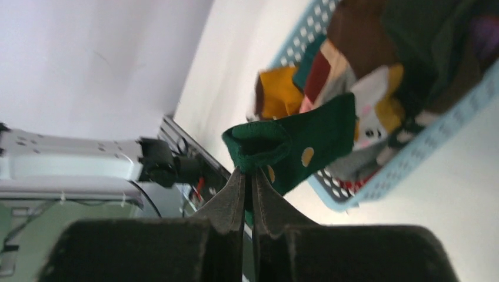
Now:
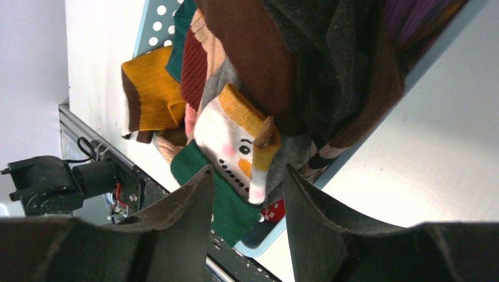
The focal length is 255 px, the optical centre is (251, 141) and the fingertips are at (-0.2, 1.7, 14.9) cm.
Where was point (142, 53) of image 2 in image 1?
[274, 68]
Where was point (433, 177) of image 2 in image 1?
out of view
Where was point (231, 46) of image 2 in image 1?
[353, 58]
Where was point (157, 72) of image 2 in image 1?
[282, 82]
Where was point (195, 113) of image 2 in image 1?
[310, 106]
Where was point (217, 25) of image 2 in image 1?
[347, 46]
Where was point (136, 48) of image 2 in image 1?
[271, 64]
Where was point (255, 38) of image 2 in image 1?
[375, 53]
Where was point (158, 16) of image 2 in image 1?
[294, 46]
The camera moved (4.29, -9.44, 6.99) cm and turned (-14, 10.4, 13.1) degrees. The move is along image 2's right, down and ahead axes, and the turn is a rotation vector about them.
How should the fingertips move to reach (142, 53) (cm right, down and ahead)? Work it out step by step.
Match in image 1: (274, 68)
Lens distortion: small
Without the rotation = (274, 68) rotated by (14, -10.4, -13.1) degrees = (201, -5)
Shift in x = 201 - 142 = 59 px
Pixels from centre = 201 - 251 = -50 px
Depth = (focal length * move right - pixels from centre * move ahead) / shift = (255 * 4.29 - (-50) * 6.99) / 59 = (1093.95 - (-349.5)) / 59 = 1443.45 / 59 = 24.5 cm
Right of the camera = (x - centre x) * depth / focal length = (142 - 251) * 24.5 / 255 = -10.5 cm
Down from the camera = (y - centre y) * depth / focal length = (53 - 141) * 24.5 / 255 = -8.5 cm
Offset = (right, down, depth) - fingertips = (-10.5, -8.5, 24.5) - (-0.2, 1.7, 14.9) = (-10.3, -10.2, 9.6) cm
Between the fingers? no
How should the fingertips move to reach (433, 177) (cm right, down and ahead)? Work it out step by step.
Match in image 1: out of view, so can't triangulate
Depth ~ 17.8 cm
Right of the camera ~ 12.9 cm
Down from the camera ~ 2.5 cm
Offset = (right, down, depth) - fingertips = (12.9, 2.5, 17.8) - (-0.2, 1.7, 14.9) = (13.1, 0.8, 2.9) cm
Between the fingers? no
